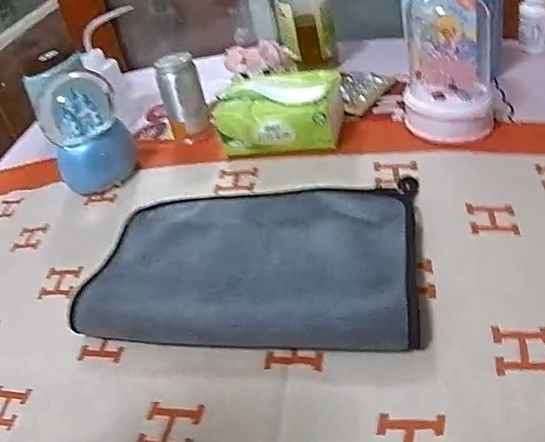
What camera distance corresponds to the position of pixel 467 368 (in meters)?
0.342

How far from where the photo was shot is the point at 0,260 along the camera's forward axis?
0.579 meters

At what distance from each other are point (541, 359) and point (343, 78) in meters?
0.506

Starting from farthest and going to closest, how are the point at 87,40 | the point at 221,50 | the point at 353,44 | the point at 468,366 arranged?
1. the point at 221,50
2. the point at 353,44
3. the point at 87,40
4. the point at 468,366

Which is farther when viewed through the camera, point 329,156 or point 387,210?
point 329,156

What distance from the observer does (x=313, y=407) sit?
13.59 inches

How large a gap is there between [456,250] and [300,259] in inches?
5.45

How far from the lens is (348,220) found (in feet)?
1.531

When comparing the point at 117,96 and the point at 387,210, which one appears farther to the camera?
the point at 117,96

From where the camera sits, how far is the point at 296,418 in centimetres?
34.0

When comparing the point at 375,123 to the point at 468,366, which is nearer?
the point at 468,366

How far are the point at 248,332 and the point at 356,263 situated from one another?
4.20 inches

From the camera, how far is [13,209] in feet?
2.178

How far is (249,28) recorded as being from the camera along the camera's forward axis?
0.935 meters

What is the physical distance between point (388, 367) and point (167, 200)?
12.93 inches

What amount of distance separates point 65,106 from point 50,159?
7.86 inches

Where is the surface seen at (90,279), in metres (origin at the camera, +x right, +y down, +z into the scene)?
(-0.173, 0.050, 0.464)

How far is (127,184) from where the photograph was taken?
0.627 metres

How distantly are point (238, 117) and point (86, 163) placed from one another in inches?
7.50

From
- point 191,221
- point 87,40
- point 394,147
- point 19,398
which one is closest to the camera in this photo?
point 19,398

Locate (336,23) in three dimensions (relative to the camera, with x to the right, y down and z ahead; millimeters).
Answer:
(108, -369, 894)

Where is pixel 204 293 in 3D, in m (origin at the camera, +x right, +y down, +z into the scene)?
(-0.058, 0.060, 0.430)

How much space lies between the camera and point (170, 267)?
1.547 feet
